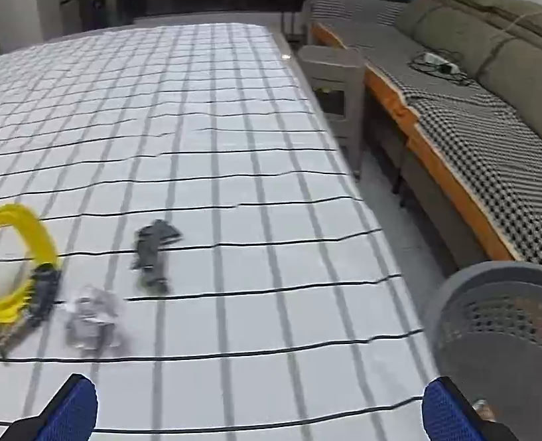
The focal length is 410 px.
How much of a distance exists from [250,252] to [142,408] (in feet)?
0.456

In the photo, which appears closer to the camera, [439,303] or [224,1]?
[439,303]

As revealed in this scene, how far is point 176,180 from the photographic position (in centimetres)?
36.7

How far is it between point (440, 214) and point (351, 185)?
1.022 meters

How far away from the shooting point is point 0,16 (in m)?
1.742

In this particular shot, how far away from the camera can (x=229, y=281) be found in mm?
274

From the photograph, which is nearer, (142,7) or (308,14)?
(308,14)

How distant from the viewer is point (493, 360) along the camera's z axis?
393 millimetres

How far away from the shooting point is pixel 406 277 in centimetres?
131.2

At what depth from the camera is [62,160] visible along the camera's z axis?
39.9cm

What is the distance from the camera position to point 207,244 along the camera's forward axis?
0.988ft

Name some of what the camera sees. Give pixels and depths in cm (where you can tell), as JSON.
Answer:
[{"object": "worktop", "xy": [194, 139], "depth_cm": 43.2}, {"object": "yellow ring", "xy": [4, 262]}, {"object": "crumpled paper", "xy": [91, 321], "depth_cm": 20.9}]

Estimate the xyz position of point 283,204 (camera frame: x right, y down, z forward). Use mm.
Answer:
(11, -13, 343)

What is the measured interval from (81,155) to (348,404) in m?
0.364

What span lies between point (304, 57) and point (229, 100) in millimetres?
1178

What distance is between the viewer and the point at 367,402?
204 millimetres

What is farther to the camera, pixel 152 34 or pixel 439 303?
pixel 152 34

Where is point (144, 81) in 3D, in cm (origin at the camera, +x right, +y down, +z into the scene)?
(-19.3, -22.0, 58.9)
